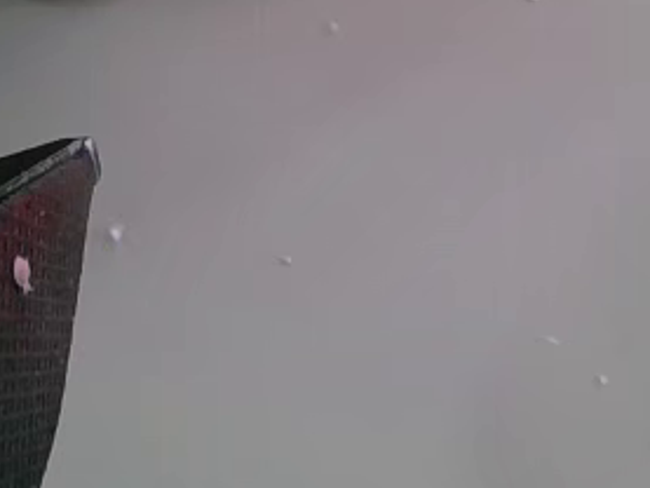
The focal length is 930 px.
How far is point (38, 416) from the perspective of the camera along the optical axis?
8.2 cm

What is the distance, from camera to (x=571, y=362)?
209mm

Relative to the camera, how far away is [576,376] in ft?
0.683

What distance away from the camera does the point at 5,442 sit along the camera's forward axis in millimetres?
75

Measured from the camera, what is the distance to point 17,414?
77mm

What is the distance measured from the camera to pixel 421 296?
218 millimetres

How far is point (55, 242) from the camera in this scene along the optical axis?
88mm

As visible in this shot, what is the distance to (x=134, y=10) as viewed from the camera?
0.245 meters

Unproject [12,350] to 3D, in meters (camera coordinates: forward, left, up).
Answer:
(0.077, 0.026, -0.009)

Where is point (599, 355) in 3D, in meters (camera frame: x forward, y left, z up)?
(0.208, -0.059, -0.024)

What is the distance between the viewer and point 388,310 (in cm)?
21.7
